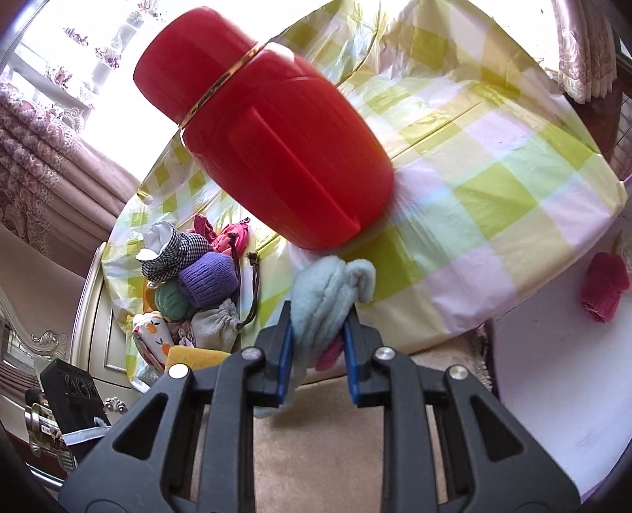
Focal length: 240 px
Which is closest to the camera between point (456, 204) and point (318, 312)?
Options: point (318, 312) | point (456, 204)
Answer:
point (318, 312)
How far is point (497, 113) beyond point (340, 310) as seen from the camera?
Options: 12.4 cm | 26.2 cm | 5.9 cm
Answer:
5.9 cm
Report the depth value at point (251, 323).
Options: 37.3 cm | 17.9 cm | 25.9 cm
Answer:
25.9 cm
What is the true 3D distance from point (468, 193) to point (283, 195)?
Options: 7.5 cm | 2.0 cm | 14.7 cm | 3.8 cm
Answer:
14.7 cm
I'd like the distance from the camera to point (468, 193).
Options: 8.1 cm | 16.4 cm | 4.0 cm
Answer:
16.4 cm
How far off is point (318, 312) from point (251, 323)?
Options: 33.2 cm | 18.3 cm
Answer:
18.3 cm
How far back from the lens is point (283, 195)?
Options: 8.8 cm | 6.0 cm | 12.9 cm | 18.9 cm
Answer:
12.9 cm
